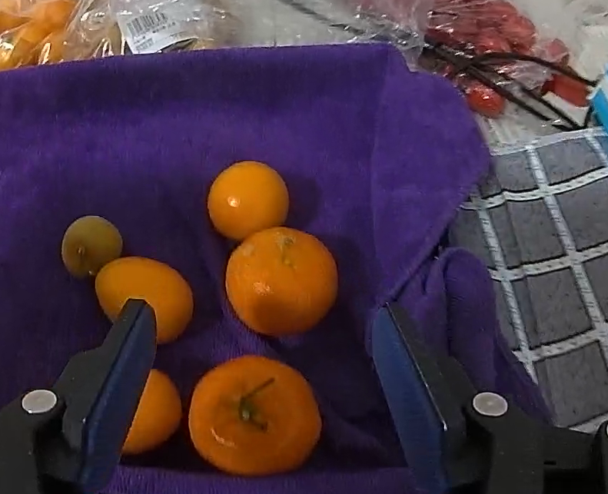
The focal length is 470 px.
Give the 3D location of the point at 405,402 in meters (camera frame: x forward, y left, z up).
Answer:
(0.087, -0.020, -0.030)

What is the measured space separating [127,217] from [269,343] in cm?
9.2

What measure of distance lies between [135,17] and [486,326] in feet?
0.798

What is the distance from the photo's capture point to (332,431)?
16.1 cm

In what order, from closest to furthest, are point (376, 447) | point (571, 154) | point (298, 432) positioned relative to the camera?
1. point (298, 432)
2. point (376, 447)
3. point (571, 154)

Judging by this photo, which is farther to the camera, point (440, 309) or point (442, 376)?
point (440, 309)

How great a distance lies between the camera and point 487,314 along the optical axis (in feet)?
0.515

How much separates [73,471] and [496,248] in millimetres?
196

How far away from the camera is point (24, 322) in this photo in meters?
0.183

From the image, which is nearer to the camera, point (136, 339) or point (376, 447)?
point (136, 339)

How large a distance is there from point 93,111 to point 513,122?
0.780 feet

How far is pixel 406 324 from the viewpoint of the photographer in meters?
0.098

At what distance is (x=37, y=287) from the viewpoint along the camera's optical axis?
192 mm

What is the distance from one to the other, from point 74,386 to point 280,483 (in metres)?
0.078

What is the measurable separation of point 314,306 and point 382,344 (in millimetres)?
65

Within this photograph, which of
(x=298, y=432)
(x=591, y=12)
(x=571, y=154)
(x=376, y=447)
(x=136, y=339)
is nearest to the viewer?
(x=136, y=339)

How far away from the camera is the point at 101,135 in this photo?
0.239 meters

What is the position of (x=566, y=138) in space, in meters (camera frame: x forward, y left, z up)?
(0.227, -0.145, 0.055)

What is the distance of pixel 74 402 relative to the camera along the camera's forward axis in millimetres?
72

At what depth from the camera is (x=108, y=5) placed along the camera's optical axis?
23.6cm

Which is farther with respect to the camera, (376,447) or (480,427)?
(376,447)

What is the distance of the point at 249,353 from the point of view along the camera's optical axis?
0.584 ft

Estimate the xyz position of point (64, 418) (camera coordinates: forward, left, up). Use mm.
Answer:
(68, 39, -30)
